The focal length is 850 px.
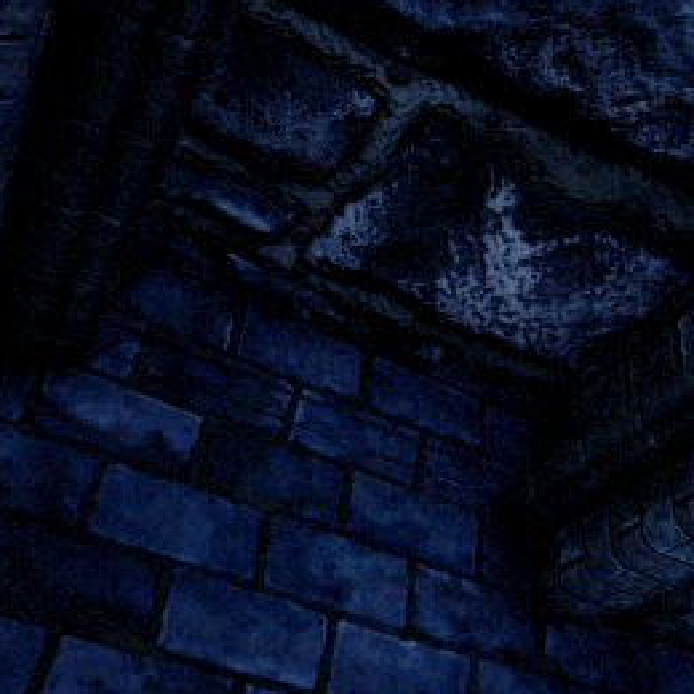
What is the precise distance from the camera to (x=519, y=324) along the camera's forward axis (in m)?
2.27

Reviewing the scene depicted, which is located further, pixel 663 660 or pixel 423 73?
pixel 663 660

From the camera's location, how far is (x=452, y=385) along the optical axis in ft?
7.97

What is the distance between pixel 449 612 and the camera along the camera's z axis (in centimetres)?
201

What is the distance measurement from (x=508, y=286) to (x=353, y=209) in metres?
0.45

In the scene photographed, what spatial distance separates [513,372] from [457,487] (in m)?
0.40

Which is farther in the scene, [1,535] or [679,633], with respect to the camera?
[679,633]

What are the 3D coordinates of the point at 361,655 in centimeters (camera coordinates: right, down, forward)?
(4, 68, 186)

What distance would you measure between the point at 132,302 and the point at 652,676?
64.8 inches

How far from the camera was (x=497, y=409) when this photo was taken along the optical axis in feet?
8.07

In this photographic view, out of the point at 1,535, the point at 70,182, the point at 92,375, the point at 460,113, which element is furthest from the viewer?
the point at 92,375

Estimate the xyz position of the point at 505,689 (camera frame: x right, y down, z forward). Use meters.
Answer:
(0.38, 0.81, 1.97)

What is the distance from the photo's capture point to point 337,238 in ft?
6.95

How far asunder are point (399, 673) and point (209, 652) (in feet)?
1.43

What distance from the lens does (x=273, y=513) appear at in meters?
1.95

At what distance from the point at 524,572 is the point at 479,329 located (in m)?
0.65

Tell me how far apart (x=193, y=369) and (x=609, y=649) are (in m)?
1.29

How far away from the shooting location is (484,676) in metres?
1.96

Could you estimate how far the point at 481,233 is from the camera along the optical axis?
2041mm

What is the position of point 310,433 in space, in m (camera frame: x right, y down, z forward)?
(-0.08, 0.22, 2.12)

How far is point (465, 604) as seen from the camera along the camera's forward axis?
6.71ft

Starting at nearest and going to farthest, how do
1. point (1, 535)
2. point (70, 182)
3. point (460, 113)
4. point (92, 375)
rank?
point (70, 182) → point (1, 535) → point (460, 113) → point (92, 375)

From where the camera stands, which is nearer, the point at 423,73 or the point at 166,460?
the point at 423,73
